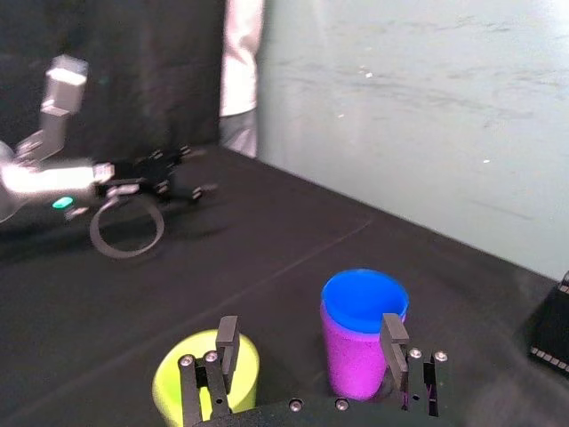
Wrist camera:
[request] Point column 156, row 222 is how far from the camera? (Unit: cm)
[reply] 56.6 centimetres.
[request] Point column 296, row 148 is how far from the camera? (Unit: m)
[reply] 1.138 metres.
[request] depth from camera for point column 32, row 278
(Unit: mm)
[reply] 439 millimetres.
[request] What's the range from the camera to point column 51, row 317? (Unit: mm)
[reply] 380 millimetres.
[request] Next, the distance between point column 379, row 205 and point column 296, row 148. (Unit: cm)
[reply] 35.2 centimetres.
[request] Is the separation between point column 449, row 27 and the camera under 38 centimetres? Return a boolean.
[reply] False
